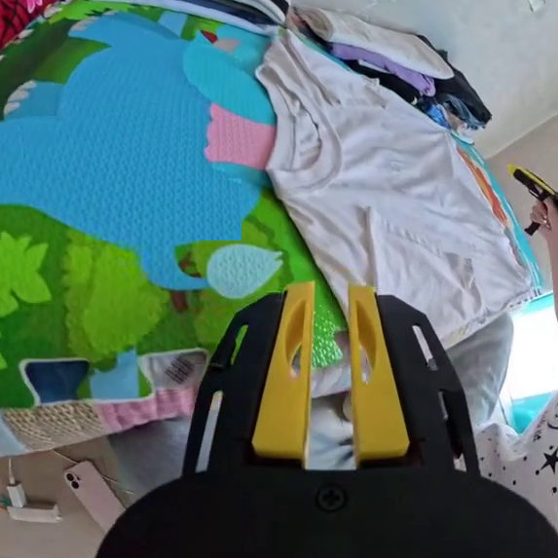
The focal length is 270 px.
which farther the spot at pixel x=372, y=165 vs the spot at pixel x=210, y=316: The spot at pixel x=372, y=165.
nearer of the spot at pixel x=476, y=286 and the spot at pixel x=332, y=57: The spot at pixel x=476, y=286.
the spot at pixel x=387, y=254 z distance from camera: 32.7 cm.
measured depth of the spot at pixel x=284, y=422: 6.7 cm.
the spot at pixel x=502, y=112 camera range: 114.0 cm.
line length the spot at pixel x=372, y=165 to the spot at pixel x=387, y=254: 17.4 cm.
